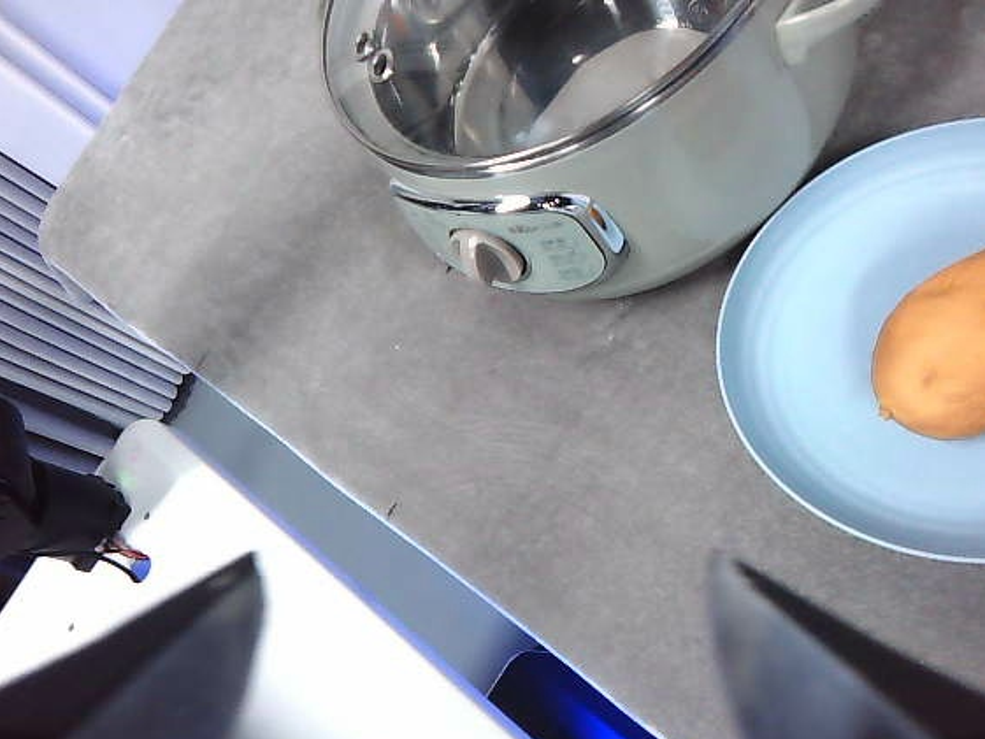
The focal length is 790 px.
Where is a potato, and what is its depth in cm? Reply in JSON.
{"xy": [961, 343], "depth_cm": 29.9}
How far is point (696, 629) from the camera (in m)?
0.364
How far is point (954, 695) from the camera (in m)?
0.088
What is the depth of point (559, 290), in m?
0.399
